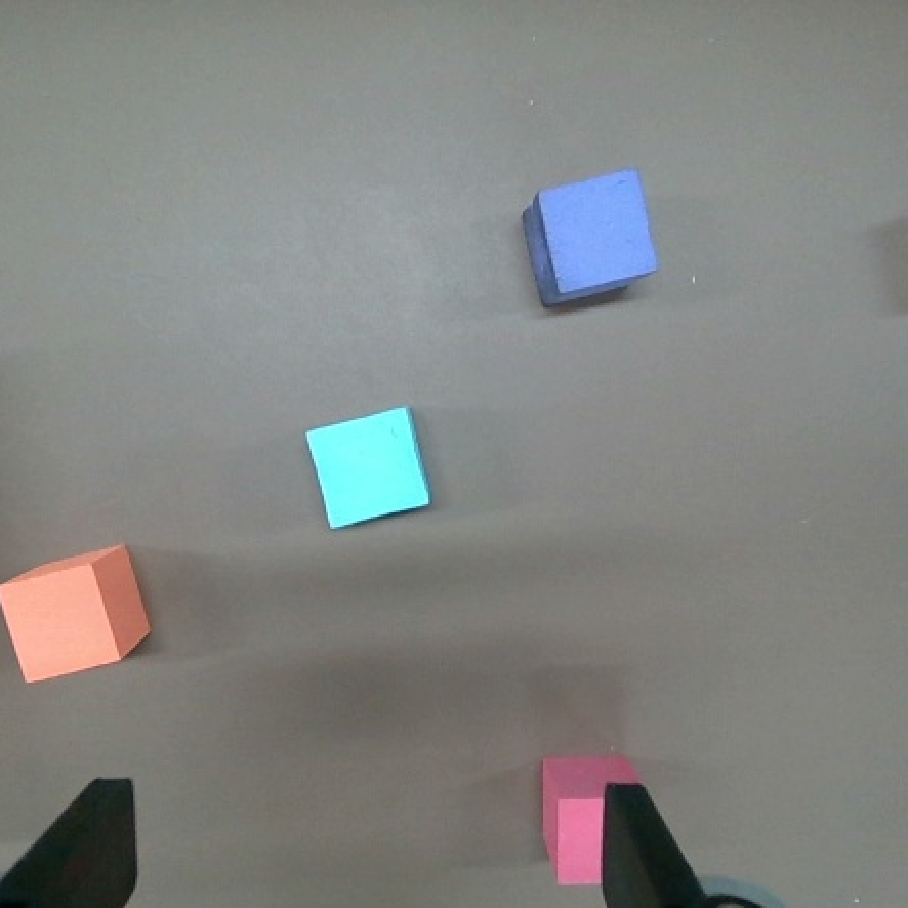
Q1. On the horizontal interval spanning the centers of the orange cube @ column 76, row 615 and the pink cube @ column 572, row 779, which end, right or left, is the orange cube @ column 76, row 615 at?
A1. Left

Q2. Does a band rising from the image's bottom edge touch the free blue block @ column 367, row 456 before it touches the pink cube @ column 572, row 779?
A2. No

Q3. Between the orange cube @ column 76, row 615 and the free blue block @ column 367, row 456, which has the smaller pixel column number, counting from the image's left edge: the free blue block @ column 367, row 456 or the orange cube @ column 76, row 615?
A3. The orange cube

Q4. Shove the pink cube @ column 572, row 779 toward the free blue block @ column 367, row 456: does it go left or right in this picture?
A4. Left

